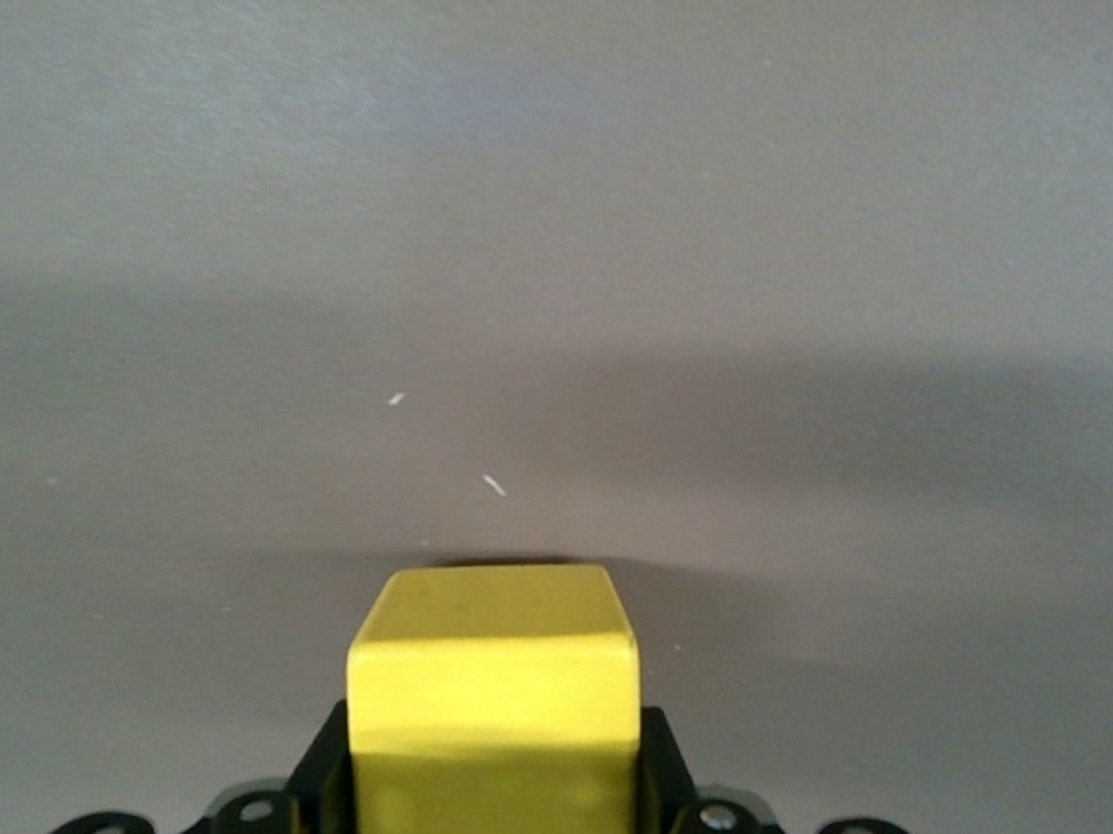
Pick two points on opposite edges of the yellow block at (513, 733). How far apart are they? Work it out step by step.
True size ≈ 5.0 cm
Edge pixels: (349, 739), (638, 729)
Apparent size = √((638 − 349)² + (739 − 729)²) = 289 px
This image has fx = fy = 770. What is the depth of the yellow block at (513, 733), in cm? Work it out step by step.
Distance = focal length × true size / apparent size = 770 × 5.0 / 289 = 13.3 cm
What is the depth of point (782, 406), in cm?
17.5
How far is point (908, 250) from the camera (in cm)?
16.5
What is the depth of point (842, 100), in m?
0.16
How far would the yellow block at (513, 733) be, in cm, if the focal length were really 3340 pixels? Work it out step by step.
Distance = focal length × true size / apparent size = 3340 × 5.0 / 289 = 57.8 cm
